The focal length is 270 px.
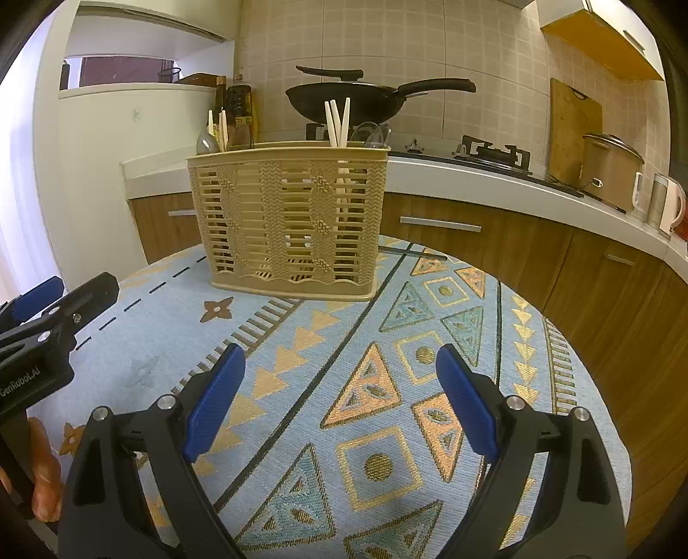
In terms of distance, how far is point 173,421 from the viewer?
0.060 m

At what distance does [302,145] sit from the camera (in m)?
0.245

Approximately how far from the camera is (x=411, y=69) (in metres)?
0.700

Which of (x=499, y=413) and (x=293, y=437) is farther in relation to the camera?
(x=293, y=437)

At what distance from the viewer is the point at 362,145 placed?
9.29 inches

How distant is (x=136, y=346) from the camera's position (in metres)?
0.189

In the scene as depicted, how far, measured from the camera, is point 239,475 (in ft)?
0.383

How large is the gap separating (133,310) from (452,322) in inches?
13.54

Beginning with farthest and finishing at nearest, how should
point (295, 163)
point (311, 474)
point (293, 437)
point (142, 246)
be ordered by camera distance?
point (142, 246), point (295, 163), point (293, 437), point (311, 474)

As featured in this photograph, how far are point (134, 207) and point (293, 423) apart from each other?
0.645 metres

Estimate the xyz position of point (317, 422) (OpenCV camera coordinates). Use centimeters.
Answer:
(-1.6, 9.3, 15.4)

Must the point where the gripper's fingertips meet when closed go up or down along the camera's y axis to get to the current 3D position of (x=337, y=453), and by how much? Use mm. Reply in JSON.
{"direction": "down", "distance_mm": 70}

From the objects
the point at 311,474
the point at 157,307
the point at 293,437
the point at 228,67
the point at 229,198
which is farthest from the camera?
the point at 228,67

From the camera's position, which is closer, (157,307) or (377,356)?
(377,356)

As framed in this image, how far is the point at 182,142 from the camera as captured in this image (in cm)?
61.8

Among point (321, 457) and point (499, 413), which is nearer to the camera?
point (499, 413)

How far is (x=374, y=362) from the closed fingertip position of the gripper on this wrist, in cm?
7.9

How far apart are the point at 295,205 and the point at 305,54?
0.930 metres

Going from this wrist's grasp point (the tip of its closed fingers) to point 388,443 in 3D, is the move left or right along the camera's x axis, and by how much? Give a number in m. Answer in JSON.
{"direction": "right", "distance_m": 0.028}

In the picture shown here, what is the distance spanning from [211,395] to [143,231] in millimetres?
656

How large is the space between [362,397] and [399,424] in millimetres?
33

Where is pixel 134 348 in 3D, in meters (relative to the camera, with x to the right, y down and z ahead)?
(-0.198, 0.066, 0.188)

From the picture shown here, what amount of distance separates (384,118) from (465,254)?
405 mm

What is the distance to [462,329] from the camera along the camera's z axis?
9.00 inches

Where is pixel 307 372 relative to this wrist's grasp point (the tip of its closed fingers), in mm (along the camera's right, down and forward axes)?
(-27, 33, 60)

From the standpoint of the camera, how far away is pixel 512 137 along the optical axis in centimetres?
75.2

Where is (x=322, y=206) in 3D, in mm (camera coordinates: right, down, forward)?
(-16, -61, 212)
